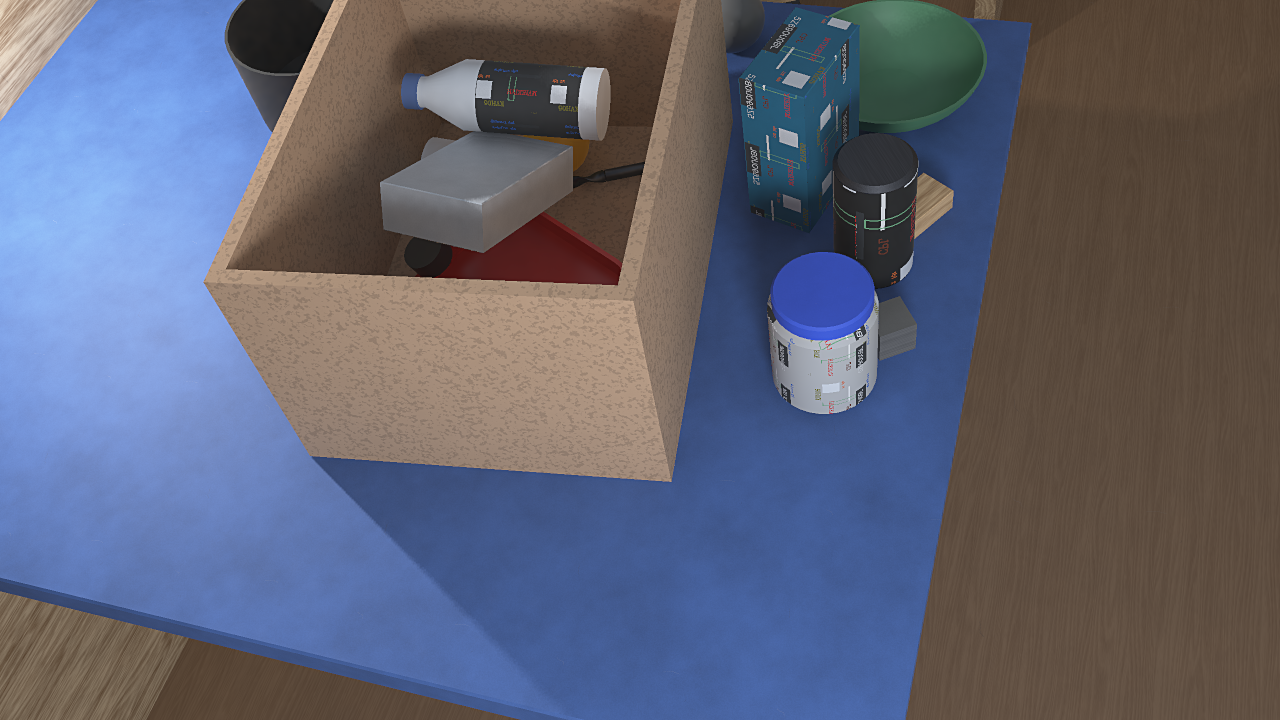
Operator: what depth is the jar near (823, 332) at
No need to be exact. Don't use digits.
Robot: ninety-three centimetres
Operator: what depth is the bowl near (913, 63) at
No need to be exact. Don't use digits.
Robot: one hundred twenty-four centimetres
Operator: what depth is the spot at pixel (927, 194) at
No need to be exact. Don't use digits.
Robot: one hundred eleven centimetres
Operator: what depth is the box near (799, 115) at
No need to be exact. Don't use digits.
Robot: one hundred three centimetres
Operator: what depth is the spot at pixel (507, 256) at
No need to be exact. Don't use digits.
Robot: one hundred eleven centimetres
